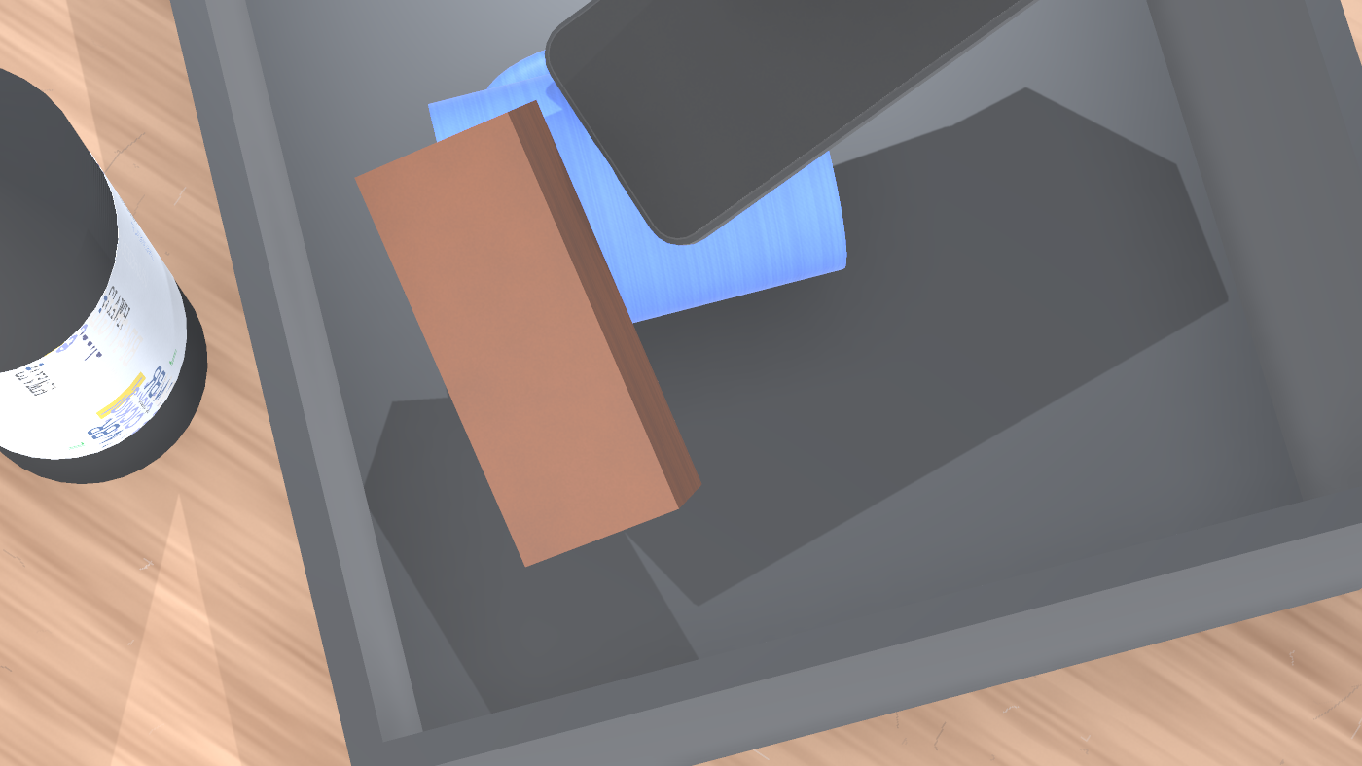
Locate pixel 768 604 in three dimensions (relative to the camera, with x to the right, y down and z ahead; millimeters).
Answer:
(27, 68, 934)

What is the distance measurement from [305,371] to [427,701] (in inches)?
5.85

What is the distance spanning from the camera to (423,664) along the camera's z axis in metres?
0.931

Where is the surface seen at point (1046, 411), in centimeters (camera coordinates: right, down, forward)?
(11.4, 0.9, 94.7)

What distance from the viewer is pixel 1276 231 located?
88.9cm

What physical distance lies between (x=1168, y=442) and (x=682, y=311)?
0.518 ft

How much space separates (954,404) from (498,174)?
0.612 ft

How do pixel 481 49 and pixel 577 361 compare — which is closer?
pixel 577 361

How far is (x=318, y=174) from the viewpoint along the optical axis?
966 mm

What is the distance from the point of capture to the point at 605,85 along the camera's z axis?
2.875ft

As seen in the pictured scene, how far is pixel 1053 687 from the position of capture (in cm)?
93.1

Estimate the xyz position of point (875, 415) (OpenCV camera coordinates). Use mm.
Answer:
(61, 10, 947)

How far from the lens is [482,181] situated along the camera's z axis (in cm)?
84.0

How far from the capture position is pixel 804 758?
3.040 feet

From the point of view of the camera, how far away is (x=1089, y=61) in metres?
0.973

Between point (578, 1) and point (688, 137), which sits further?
point (578, 1)

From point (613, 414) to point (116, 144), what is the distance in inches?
8.79

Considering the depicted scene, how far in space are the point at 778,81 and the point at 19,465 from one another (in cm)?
27.1

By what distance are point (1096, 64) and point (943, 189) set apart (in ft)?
0.214

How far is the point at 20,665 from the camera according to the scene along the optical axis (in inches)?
36.80

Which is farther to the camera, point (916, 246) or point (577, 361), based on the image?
point (916, 246)
